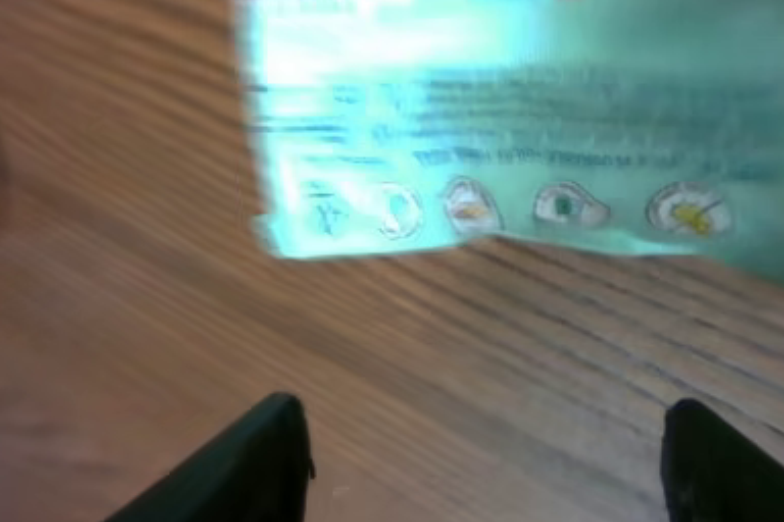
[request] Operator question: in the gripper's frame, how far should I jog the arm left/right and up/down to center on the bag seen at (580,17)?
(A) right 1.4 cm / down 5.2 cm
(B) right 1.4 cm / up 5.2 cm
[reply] (B)
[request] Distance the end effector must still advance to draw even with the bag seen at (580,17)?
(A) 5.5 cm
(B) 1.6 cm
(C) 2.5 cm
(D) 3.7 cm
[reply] (D)
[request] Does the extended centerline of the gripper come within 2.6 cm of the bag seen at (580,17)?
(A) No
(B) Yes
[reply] (A)
